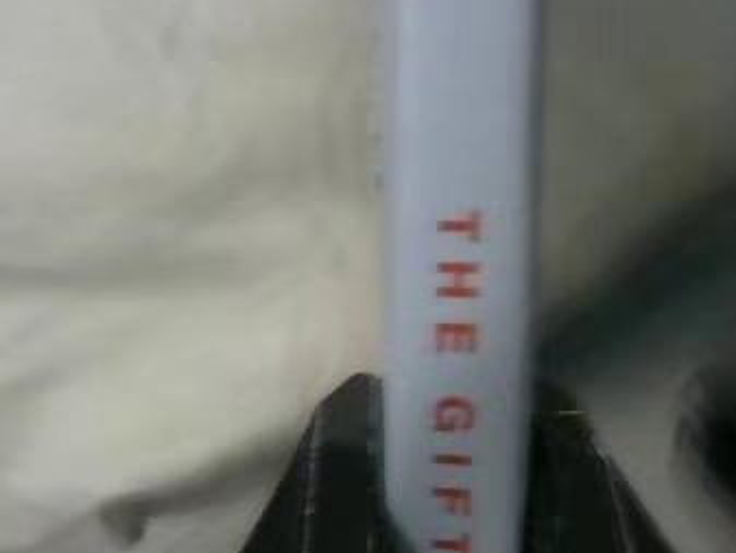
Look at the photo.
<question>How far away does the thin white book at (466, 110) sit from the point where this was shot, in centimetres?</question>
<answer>7.3 centimetres</answer>
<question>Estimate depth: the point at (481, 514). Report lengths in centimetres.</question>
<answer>7.5 centimetres</answer>
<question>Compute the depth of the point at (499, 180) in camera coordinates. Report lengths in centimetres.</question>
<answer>7.3 centimetres</answer>
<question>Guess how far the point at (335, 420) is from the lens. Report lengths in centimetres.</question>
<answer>8.5 centimetres</answer>
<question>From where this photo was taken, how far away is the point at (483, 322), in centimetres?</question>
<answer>7.3 centimetres</answer>
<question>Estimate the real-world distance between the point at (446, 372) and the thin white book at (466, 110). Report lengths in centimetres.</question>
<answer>2.1 centimetres</answer>
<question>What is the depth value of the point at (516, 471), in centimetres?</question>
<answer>7.4 centimetres</answer>
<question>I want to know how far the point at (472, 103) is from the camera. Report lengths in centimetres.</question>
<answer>7.3 centimetres</answer>
